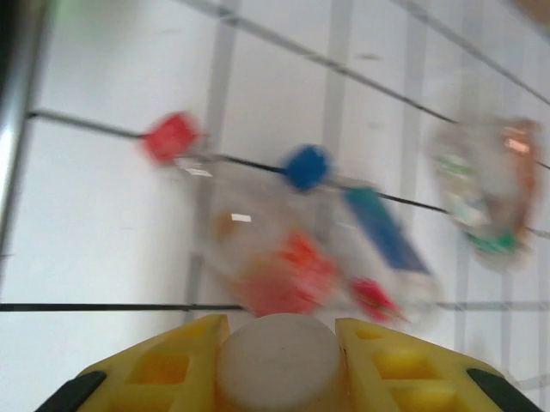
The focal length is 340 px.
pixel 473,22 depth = 0.402 m
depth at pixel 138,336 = 0.198 m
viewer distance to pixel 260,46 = 0.248 m
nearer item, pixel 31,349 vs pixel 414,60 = pixel 31,349
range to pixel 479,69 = 0.405 m
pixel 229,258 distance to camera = 0.210 m
